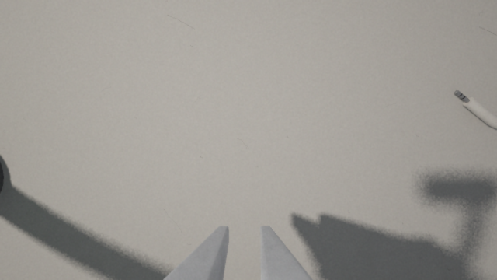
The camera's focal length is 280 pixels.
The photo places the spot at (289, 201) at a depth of 27.2 cm.
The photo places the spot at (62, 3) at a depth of 25.0 cm.
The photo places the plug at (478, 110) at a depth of 23.2 cm.
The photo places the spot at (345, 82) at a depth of 24.4 cm.
